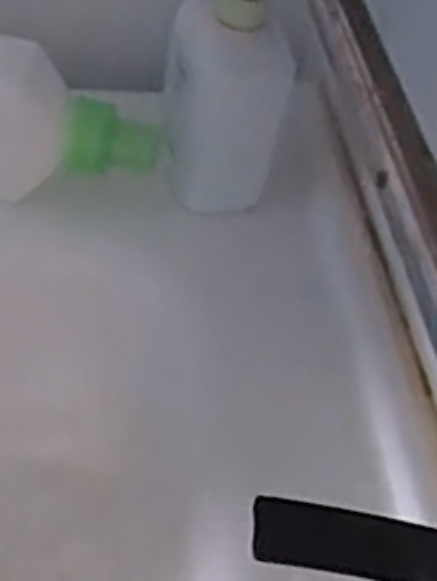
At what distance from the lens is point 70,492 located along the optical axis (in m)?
0.58

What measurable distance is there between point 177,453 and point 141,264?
0.389ft

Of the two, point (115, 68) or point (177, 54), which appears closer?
point (177, 54)

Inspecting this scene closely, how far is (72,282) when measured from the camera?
615mm

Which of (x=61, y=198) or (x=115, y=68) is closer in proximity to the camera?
(x=61, y=198)

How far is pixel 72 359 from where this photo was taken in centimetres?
60.5

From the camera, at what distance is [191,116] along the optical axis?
2.050 feet

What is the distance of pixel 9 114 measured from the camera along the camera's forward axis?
1.852ft

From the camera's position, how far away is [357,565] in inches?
11.61

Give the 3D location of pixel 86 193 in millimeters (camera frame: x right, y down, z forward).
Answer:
(-84, -62, 633)

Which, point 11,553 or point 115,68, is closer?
point 11,553

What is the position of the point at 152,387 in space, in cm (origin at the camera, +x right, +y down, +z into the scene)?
(-4.0, 5.8, 60.0)

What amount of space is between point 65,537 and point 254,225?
0.22m

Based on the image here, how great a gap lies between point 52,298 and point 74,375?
4.9cm

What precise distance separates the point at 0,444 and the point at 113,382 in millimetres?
77

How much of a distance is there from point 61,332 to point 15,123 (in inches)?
5.13

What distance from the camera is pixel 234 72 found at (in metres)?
0.59

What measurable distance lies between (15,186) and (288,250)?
17.2 cm

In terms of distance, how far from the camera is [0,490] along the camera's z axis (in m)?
0.59

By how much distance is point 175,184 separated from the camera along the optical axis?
2.085 ft

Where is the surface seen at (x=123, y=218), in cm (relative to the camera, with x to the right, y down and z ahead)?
(-6.0, -4.6, 62.9)
